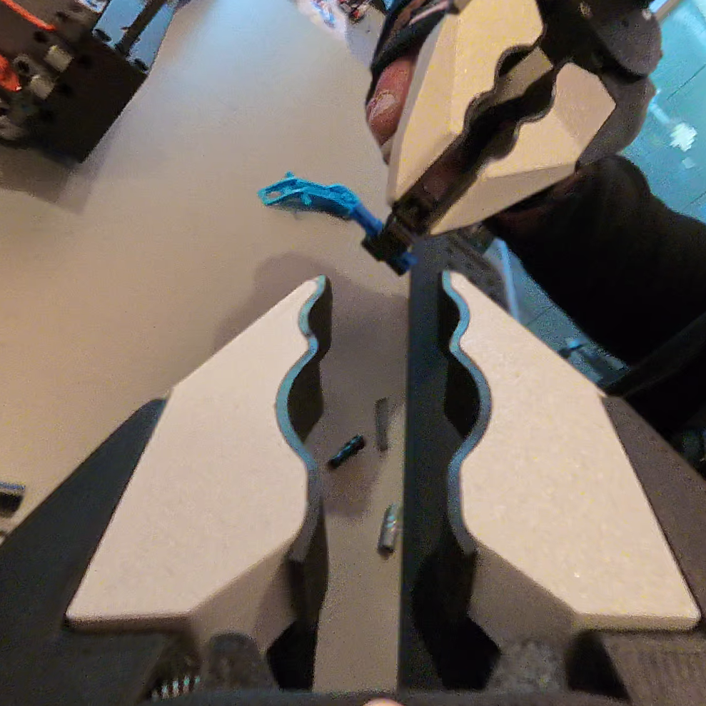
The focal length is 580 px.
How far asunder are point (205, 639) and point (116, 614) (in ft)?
0.03

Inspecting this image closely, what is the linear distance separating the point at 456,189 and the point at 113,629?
0.14 metres

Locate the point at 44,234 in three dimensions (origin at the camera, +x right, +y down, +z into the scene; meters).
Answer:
(-0.127, -0.050, 0.248)

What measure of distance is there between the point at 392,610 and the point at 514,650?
205mm

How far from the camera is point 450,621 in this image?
0.792 ft

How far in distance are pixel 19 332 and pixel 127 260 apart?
0.07 metres

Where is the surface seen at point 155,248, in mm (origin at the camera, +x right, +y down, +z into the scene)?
(-94, -51, 283)

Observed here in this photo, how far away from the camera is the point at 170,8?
279 mm

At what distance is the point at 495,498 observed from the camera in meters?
0.07

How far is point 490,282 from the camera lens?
0.48 metres

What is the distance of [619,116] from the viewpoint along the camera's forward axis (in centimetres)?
20.3

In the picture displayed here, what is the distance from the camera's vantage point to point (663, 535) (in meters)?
0.07

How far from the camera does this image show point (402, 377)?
35.2 cm

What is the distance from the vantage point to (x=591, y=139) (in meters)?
0.19

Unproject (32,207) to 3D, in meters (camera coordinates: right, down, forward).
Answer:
(-0.134, -0.062, 0.252)

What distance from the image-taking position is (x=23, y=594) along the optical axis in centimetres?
6.8
